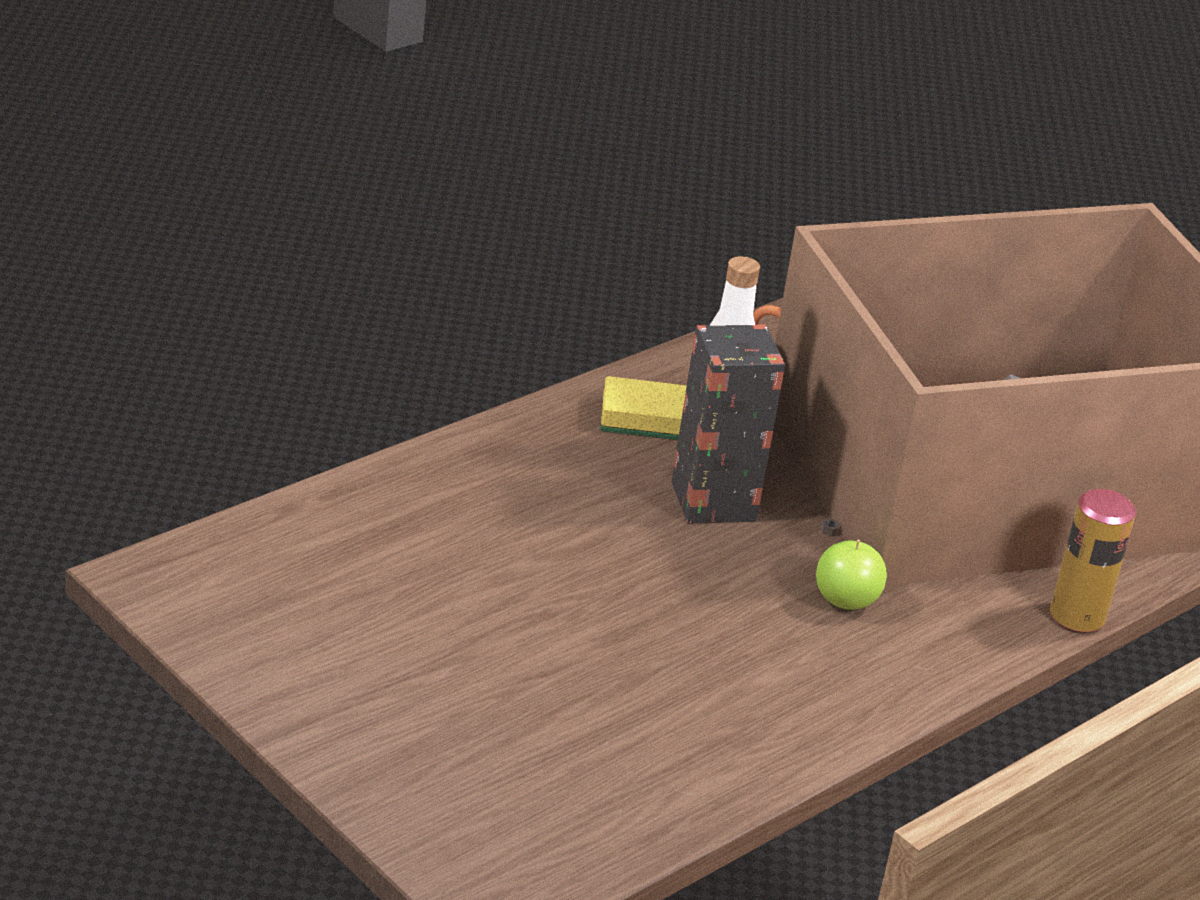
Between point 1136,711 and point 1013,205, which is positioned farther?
point 1013,205

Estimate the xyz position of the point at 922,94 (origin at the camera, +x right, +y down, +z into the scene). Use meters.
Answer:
(0.661, -0.729, 5.358)

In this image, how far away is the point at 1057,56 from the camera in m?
5.584

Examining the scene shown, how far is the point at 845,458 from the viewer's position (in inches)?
98.84

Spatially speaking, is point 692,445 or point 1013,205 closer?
point 692,445

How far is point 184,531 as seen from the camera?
242.1 cm

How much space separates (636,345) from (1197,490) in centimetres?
198.7

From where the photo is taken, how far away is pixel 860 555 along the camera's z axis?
240.8 cm

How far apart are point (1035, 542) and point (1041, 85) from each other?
3.115 meters

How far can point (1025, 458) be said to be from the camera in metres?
2.434

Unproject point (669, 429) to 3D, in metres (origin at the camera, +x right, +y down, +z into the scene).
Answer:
(0.070, -0.021, 2.629)

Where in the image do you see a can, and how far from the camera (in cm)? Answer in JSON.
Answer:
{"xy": [1092, 560], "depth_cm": 239.7}

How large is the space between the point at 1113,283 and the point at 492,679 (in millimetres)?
857

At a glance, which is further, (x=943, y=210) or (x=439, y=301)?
(x=943, y=210)

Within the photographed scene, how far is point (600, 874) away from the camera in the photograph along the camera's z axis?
210.9 cm

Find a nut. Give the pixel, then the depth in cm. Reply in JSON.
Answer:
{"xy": [830, 527], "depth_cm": 252.8}

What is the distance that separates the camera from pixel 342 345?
4.333 m

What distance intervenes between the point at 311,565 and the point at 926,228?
2.329ft

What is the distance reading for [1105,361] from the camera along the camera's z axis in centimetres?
279.6
